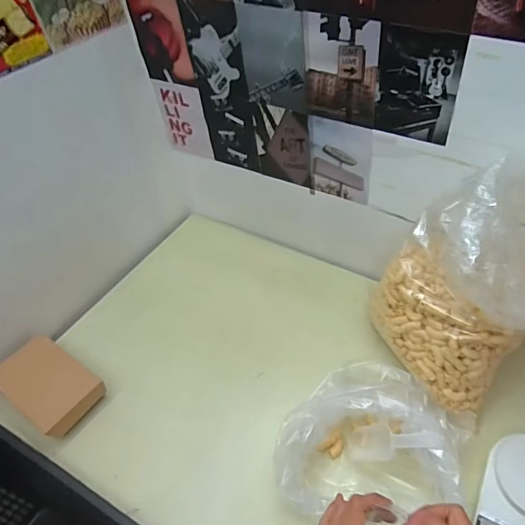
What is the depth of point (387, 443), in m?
0.631
